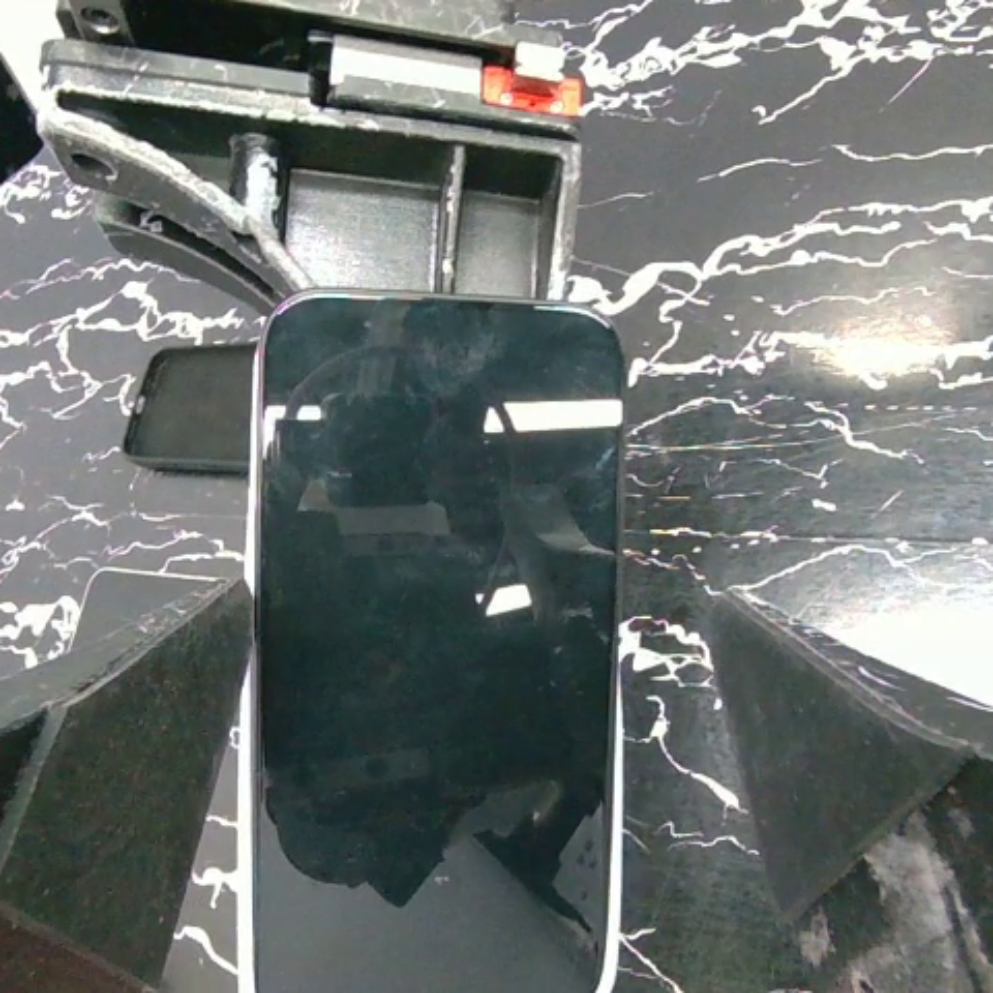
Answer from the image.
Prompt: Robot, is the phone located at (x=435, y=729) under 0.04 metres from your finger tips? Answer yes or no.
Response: Yes

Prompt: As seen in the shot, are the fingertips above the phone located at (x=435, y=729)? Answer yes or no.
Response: Yes

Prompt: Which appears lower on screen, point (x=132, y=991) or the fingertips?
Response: Point (x=132, y=991)

